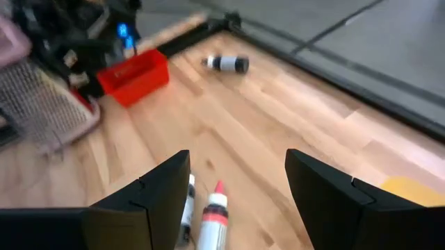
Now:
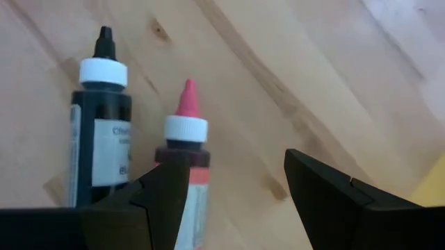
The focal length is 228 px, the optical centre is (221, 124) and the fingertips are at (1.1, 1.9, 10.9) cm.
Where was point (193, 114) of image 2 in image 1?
[221, 194]
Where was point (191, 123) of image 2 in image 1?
[219, 196]
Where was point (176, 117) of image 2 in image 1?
[213, 194]
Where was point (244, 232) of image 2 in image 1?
out of view
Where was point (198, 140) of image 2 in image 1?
[223, 205]
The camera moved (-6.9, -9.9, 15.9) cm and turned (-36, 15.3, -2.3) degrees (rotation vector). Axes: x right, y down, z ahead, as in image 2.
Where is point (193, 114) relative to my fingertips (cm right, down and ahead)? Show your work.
Same point in image 1: (221, 194)
Lens distortion: small
Corrected for the turn = (221, 194) rotated by (36, -15.3, 2.3) degrees = (156, 43)
Parallax in y = 43 - 114 = -71 px
Pixels from centre = 43 - 124 = -81 px
Depth = (focal length * move down - pixels from centre * move ahead) / parallax = (228 * (-9.9) - (-81) * 15.9) / (-71) = (-2257.2 - (-1287.9)) / (-71) = -969.3 / (-71) = 13.7 cm
Right of the camera = (x - centre x) * depth / focal length = (193 - 221) * 13.7 / 228 = -1.7 cm
Down from the camera = (y - centre y) * depth / focal length = (114 - 124) * 13.7 / 228 = -0.6 cm
Offset = (right, down, depth) - fingertips = (-1.7, -0.6, 13.7) - (1.1, 1.9, 10.9) = (-2.8, -2.5, 2.8) cm
If I closed now, would that point be between the fingertips? no
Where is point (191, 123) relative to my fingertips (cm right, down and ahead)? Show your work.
Same point in image 1: (219, 196)
Lens distortion: small
Corrected for the turn = (219, 196) rotated by (36, -15.3, 2.3) degrees = (154, 45)
Parallax in y = 45 - 123 = -78 px
Pixels from centre = 45 - 124 = -79 px
Depth = (focal length * move down - pixels from centre * move ahead) / parallax = (228 * (-9.9) - (-79) * 15.9) / (-78) = (-2257.2 - (-1256.1)) / (-78) = -1001.1 / (-78) = 12.8 cm
Right of the camera = (x - centre x) * depth / focal length = (191 - 221) * 12.8 / 228 = -1.7 cm
Down from the camera = (y - centre y) * depth / focal length = (123 - 124) * 12.8 / 228 = -0.1 cm
Offset = (right, down, depth) - fingertips = (-1.7, -0.1, 12.8) - (1.1, 1.9, 10.9) = (-2.8, -2.0, 1.9) cm
If I closed now, would that point be between the fingertips? no
